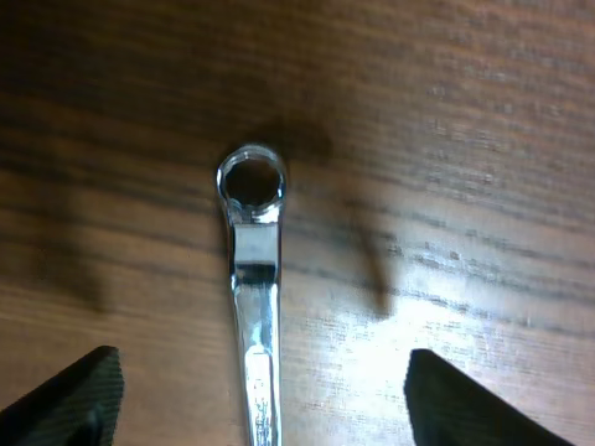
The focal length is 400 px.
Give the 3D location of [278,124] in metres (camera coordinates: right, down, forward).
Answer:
(-0.004, -0.021, 0.087)

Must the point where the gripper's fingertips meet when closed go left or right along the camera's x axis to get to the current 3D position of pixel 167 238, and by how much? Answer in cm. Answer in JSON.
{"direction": "left", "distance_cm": 2.3}

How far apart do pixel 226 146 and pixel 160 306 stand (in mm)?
47

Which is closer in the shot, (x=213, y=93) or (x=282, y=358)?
(x=213, y=93)

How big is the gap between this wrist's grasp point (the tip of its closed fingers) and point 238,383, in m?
0.03

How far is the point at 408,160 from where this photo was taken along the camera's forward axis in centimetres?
9.3

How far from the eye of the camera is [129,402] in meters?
0.12

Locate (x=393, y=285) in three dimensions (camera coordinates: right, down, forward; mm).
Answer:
(24, 16, 106)

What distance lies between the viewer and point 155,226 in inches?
3.73

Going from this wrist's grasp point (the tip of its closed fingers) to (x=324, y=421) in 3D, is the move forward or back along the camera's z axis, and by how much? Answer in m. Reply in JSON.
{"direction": "forward", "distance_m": 0.030}

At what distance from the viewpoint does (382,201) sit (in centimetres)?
9.6

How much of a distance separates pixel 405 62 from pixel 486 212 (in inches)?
1.61

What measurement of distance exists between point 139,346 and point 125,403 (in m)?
0.02

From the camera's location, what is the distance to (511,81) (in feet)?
0.29

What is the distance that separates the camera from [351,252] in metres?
0.10

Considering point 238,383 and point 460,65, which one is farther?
point 238,383

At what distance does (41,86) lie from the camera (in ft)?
0.26

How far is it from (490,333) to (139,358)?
0.10 m

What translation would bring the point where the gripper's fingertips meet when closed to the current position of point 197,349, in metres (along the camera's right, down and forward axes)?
(-0.020, 0.001, 0.016)

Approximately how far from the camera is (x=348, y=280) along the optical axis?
0.343 feet

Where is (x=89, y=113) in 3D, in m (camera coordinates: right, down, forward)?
(-0.045, -0.024, 0.083)

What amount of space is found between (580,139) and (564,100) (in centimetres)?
1.0

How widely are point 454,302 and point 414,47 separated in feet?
0.21

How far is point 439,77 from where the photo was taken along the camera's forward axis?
3.39 inches
